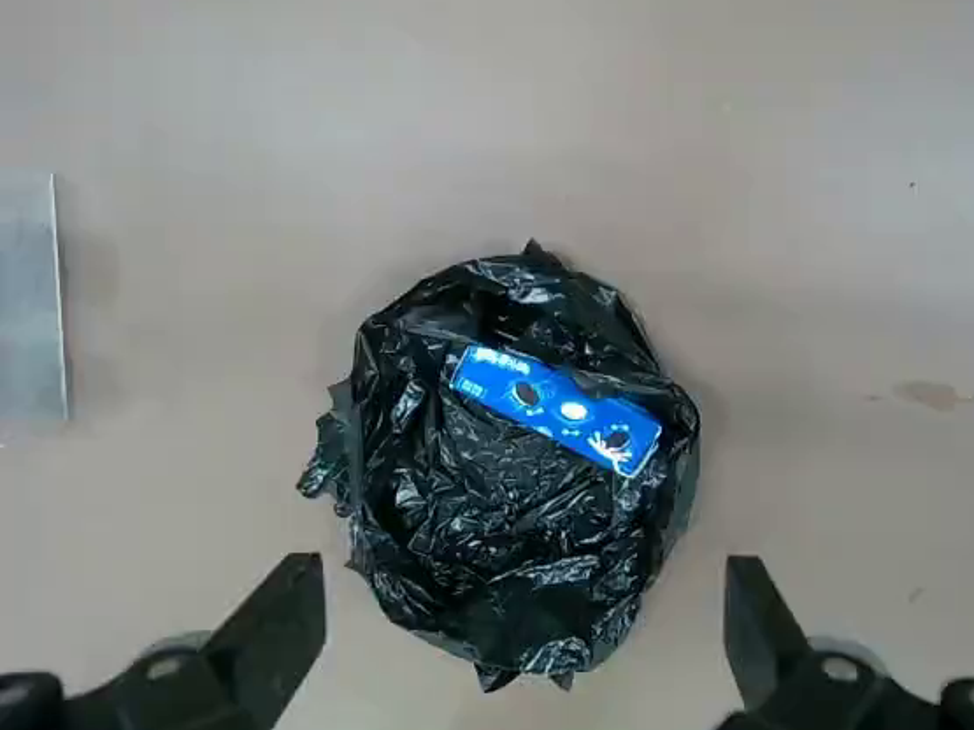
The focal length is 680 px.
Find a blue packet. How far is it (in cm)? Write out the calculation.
Location: (609, 430)
Opposite edges: (464, 358), (653, 452)
Apparent span = sqrt((653 - 464)^2 + (452 - 358)^2) = 211 px
Physical span ≈ 17.6 cm
Depth = focal length * physical span / apparent span = 680 * 17.6 / 211 = 56.7 cm
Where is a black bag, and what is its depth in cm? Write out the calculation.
Location: (504, 546)
Opposite edges: (395, 302), (627, 632)
Apparent span = sqrt((627 - 395)^2 + (632 - 302)^2) = 403 px
Physical span ≈ 36.0 cm
Depth = focal length * physical span / apparent span = 680 * 36.0 / 403 = 60.7 cm
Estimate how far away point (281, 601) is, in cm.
12.1
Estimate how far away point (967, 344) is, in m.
0.615
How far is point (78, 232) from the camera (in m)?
0.600
